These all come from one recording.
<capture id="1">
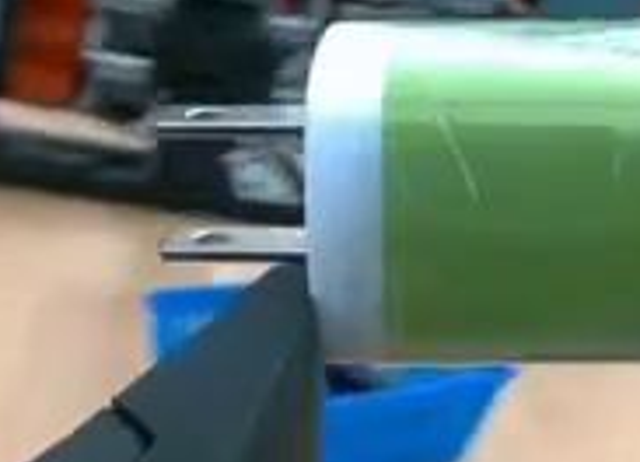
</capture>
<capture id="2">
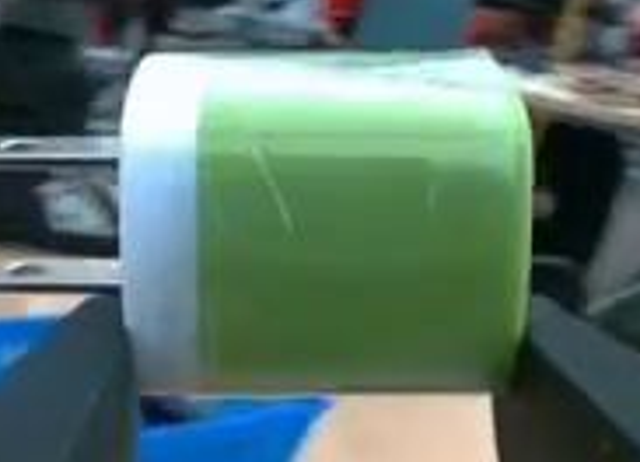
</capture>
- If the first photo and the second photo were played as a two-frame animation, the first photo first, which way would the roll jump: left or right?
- left
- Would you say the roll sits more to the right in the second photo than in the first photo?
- no
